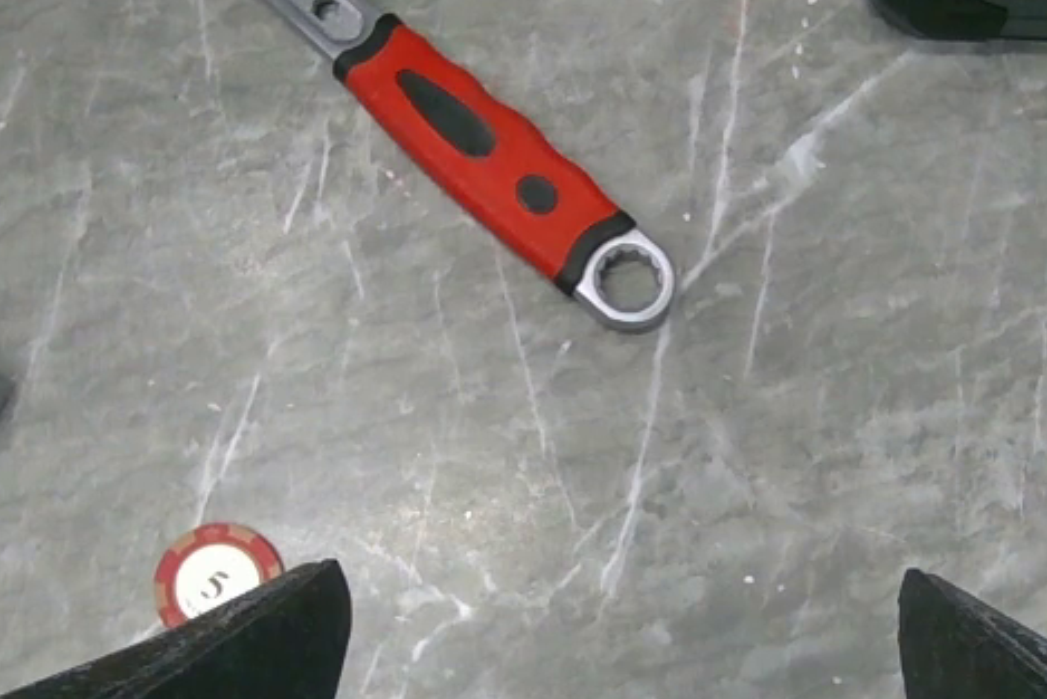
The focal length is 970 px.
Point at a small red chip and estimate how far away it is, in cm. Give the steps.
Position in the image: (217, 561)
Edge pixels: (154, 593), (264, 540)
Apparent size = sqrt((264 - 154)^2 + (593 - 540)^2) = 122 px
Physical size: about 3.8 cm
Distance = focal length * physical size / apparent size = 970 * 3.8 / 122 = 30.2 cm
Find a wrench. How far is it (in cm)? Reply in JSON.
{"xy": [467, 137], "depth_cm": 31.3}
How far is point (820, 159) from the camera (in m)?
0.34
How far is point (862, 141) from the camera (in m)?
0.34
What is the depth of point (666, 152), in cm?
33.5
